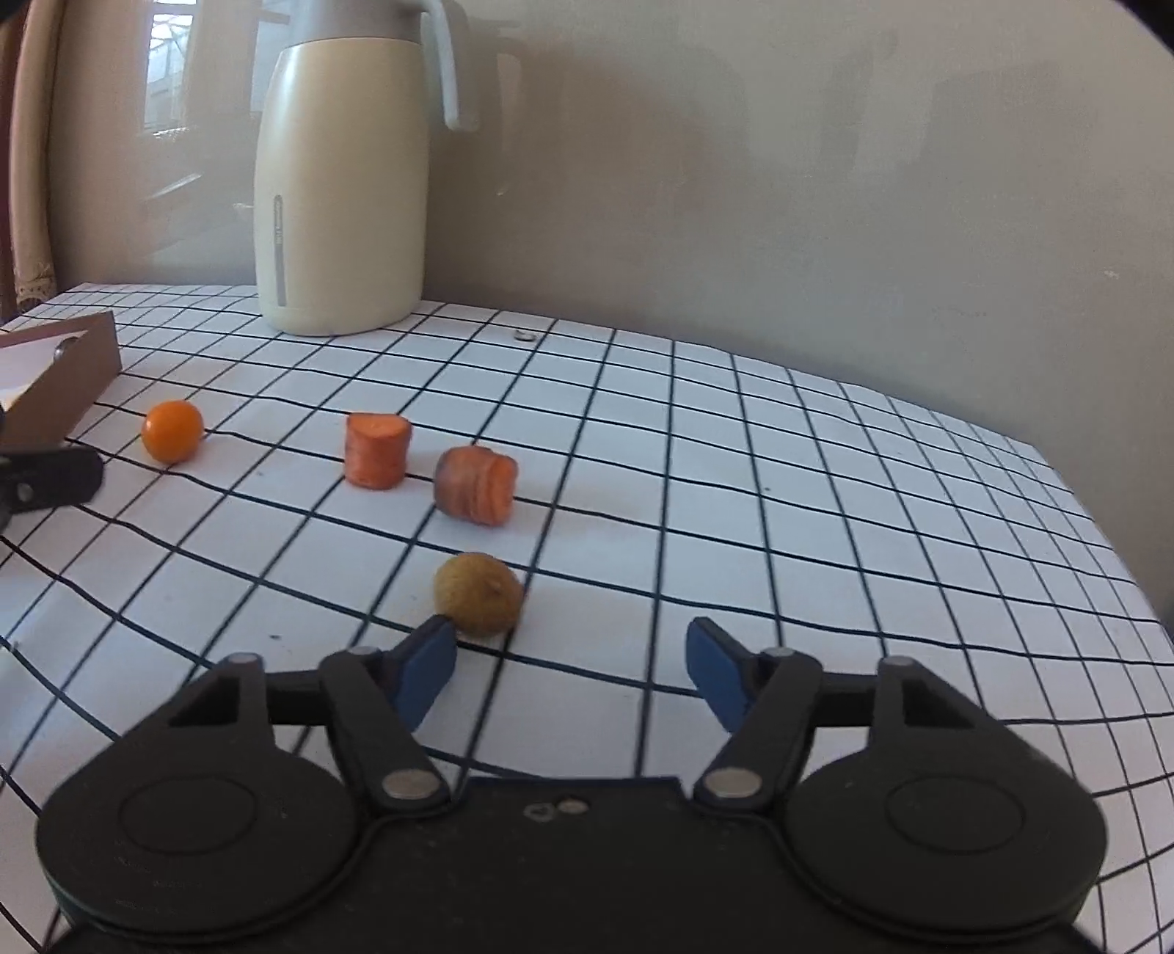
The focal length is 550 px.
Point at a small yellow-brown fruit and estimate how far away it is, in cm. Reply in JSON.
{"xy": [479, 595], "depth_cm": 16.5}
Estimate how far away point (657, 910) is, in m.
0.039
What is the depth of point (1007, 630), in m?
0.201
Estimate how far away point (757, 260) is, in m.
0.394
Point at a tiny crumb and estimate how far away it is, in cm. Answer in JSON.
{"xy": [525, 336], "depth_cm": 38.5}
